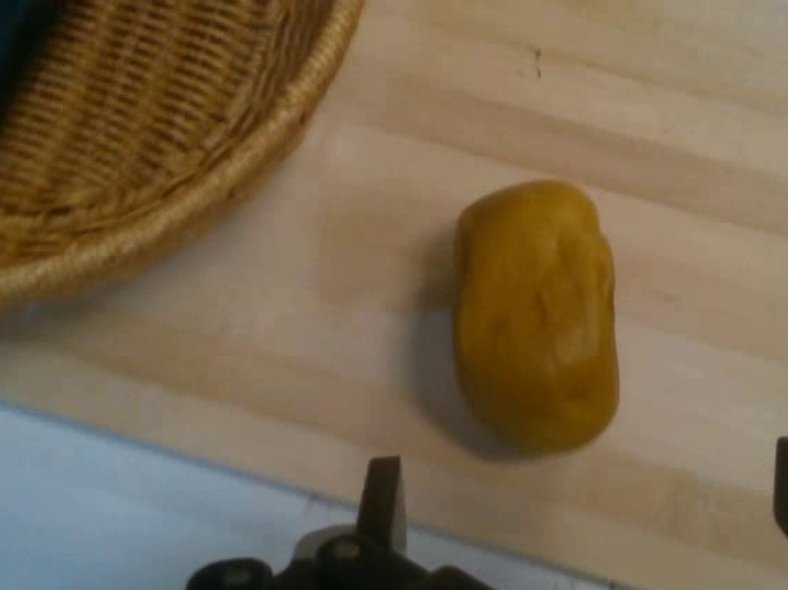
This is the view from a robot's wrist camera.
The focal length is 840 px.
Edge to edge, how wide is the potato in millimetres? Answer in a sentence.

My estimate is 49 mm.

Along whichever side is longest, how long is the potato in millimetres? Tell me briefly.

close to 85 mm

